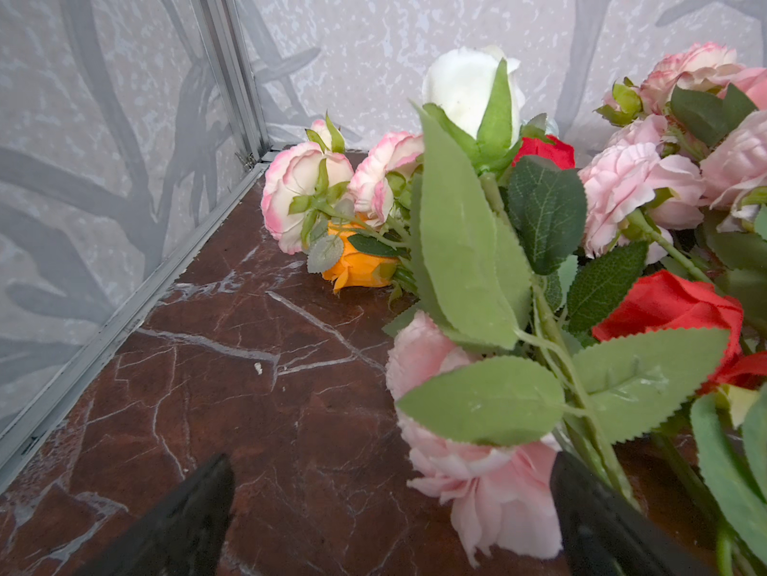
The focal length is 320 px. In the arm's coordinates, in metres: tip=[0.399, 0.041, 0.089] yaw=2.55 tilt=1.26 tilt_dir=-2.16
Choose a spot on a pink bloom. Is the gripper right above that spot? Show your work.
Pink bloom: pixel (481, 479)
Going straight down, the gripper lands at: (390, 535)
Offset right in the image ≈ 0.029 m
Offset up in the image ≈ 0.001 m
Image right, in the arm's axes = (cos(yaw), sin(yaw)) = (cos(2.55), sin(2.55)) = (-0.830, 0.558)
Image up, in the arm's axes = (-sin(yaw), cos(yaw)) = (-0.558, -0.830)
Move = offset right × image right + offset up × image up = 0.029 × (-0.830, 0.558) + 0.001 × (-0.558, -0.830) = (-0.025, 0.015) m
New position = tip + move = (0.399, 0.041) + (-0.025, 0.015) = (0.374, 0.056) m
Distance to move = √((-0.025)² + 0.015²) = 0.029 m
Lined up (within 0.02 m)? 0.029 ≥ 0.02, so no
